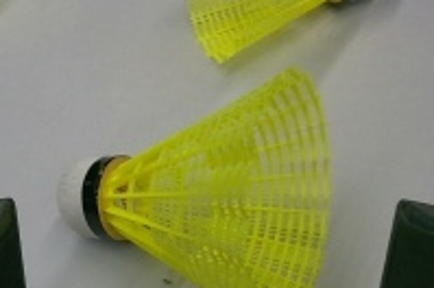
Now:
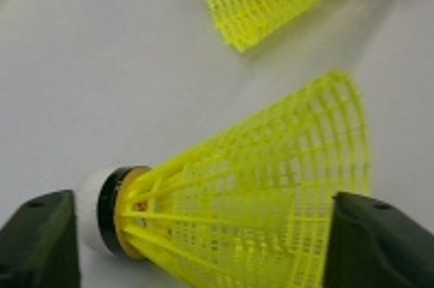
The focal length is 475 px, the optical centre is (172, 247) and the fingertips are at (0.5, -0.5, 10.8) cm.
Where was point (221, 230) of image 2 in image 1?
[193, 215]
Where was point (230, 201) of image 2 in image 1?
[201, 189]
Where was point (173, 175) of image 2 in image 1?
[151, 161]
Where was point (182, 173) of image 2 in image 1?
[158, 159]
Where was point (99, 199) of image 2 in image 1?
[83, 184]
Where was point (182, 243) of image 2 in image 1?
[159, 226]
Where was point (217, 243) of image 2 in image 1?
[190, 228]
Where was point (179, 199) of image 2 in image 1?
[156, 183]
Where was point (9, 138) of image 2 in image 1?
[2, 133]
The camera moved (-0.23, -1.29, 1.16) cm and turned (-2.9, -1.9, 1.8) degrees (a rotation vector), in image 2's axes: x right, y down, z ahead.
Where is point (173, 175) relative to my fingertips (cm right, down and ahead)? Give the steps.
Same point in image 1: (151, 161)
Lens distortion: small
Corrected for the turn = (151, 161) rotated by (2.9, 1.9, -1.8) degrees = (164, 136)
Shift in y = 136 - 175 = -39 px
Pixels from centre = 136 - 247 = -111 px
Depth = (focal length × move down - pixels from centre × move ahead) / shift = (475 × (-1.29) - (-111) × 1.16) / (-39) = (-612.75 - (-128.76)) / (-39) = -483.99 / (-39) = 12.4 cm
Right of the camera = (x - centre x) × depth / focal length = (173 - 172) × 12.4 / 475 = 0.0 cm
Down from the camera = (y - centre y) × depth / focal length = (175 - 247) × 12.4 / 475 = -1.9 cm
From the fingertips = (right, down, depth) - fingertips = (0.0, -1.9, 12.4) - (0.5, -0.5, 10.8) = (-0.5, -1.4, 1.6) cm
If I closed now, would that point be between the fingertips? no
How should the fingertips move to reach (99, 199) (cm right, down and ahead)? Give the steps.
Same point in image 1: (83, 184)
Lens distortion: small
Corrected for the turn = (83, 184) rotated by (2.9, 1.9, -1.8) degrees = (96, 162)
Shift in y = 162 - 199 = -37 px
Pixels from centre = 162 - 247 = -85 px
Depth = (focal length × move down - pixels from centre × move ahead) / shift = (475 × (-1.29) - (-85) × 1.16) / (-37) = (-612.75 - (-98.6)) / (-37) = -514.15 / (-37) = 13.9 cm
Right of the camera = (x - centre x) × depth / focal length = (99 - 172) × 13.9 / 475 = -2.1 cm
Down from the camera = (y - centre y) × depth / focal length = (199 - 247) × 13.9 / 475 = -1.4 cm
From the fingertips = (right, down, depth) - fingertips = (-2.1, -1.4, 13.9) - (0.5, -0.5, 10.8) = (-2.6, -0.9, 3.1) cm
If I closed now, would that point be between the fingertips? no
